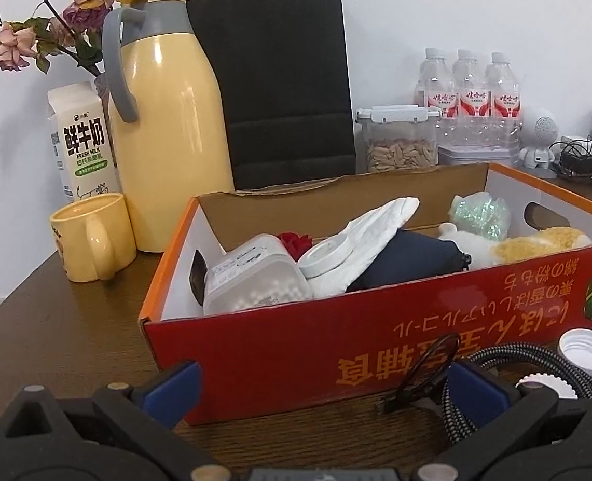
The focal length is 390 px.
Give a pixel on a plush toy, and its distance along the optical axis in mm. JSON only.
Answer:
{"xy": [531, 244], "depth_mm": 218}

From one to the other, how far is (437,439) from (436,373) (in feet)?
0.120

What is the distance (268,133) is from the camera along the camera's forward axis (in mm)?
533

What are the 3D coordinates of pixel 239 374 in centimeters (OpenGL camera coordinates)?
(-2.8, -6.4, -17.8)

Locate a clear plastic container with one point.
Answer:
(252, 280)

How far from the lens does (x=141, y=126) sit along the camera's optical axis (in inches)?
14.97

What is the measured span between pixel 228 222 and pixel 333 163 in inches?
8.66

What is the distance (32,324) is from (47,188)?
0.455 m

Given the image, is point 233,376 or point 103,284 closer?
point 233,376

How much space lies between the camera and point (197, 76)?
0.398 metres

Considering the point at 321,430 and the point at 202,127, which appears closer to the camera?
the point at 321,430

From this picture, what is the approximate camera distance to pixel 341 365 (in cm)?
18.4

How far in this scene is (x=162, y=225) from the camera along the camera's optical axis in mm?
421

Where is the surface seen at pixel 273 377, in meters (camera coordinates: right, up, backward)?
(-0.012, -0.066, -0.181)

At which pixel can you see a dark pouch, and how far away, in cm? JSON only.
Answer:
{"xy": [405, 258], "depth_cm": 22.7}

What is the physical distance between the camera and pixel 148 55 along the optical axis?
36.6cm

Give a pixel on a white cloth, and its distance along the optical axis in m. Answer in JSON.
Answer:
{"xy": [369, 237], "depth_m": 0.251}

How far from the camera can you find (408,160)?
0.522 m

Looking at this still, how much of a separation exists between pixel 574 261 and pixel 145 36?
1.461 feet

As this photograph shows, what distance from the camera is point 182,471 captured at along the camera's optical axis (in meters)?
0.058

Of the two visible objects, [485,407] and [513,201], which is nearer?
[485,407]
